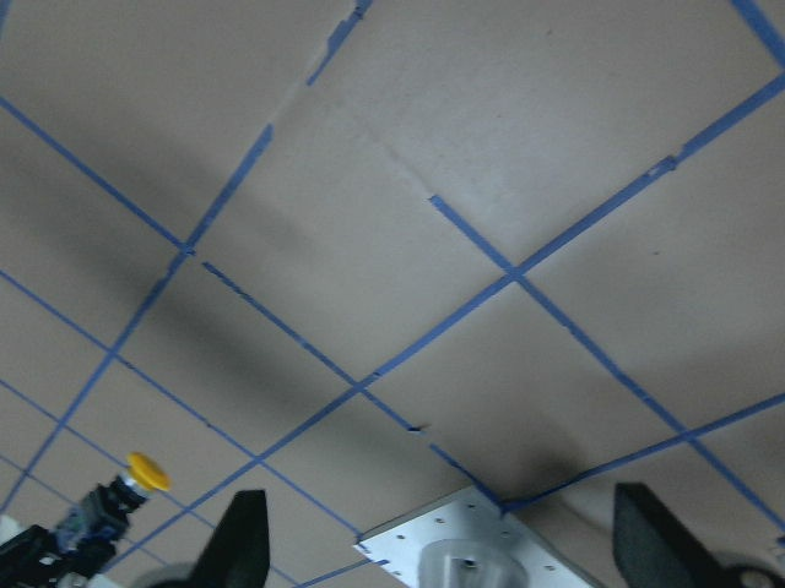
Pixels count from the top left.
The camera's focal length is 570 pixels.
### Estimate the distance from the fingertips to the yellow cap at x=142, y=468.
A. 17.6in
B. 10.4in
A. 17.6in

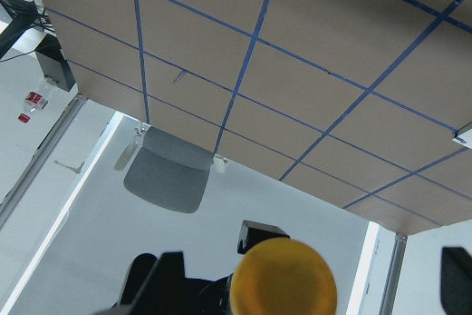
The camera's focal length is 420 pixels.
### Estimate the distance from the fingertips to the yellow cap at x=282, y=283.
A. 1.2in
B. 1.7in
B. 1.7in

